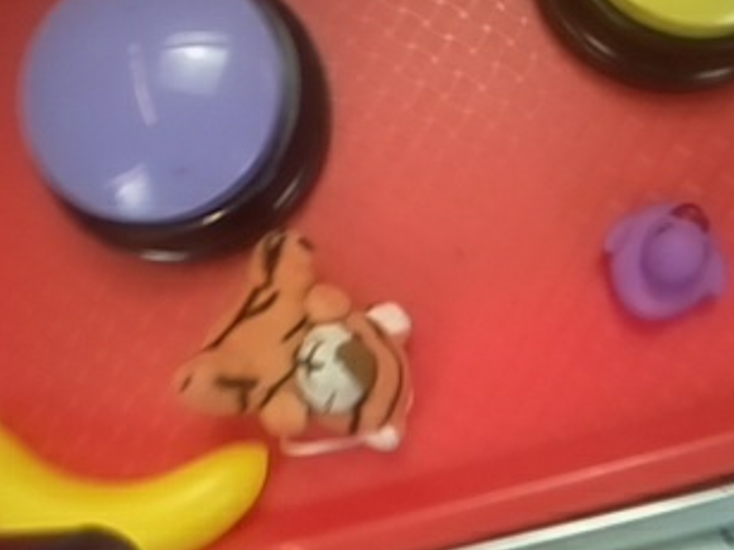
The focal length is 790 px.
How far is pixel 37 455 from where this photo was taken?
0.27m

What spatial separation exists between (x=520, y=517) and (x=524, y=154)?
0.371 feet

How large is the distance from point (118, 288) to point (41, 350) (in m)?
0.03

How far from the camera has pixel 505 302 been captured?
0.25 m

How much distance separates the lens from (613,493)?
0.22m

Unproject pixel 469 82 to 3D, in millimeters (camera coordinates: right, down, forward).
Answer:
(33, -63, 256)

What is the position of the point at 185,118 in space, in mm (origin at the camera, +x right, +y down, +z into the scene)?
(-52, -45, 233)

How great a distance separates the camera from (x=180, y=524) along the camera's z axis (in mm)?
242

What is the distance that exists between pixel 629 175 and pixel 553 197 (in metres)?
0.03

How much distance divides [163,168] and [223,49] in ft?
0.12

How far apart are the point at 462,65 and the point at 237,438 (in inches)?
5.54

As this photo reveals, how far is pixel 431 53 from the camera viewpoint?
0.26 metres

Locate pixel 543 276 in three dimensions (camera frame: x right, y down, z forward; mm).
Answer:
(55, 0, 246)

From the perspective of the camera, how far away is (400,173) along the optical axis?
0.26 metres

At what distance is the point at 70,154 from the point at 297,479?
0.12 metres

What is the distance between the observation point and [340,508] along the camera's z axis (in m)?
0.24

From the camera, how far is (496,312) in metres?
0.25

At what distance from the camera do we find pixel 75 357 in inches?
10.59
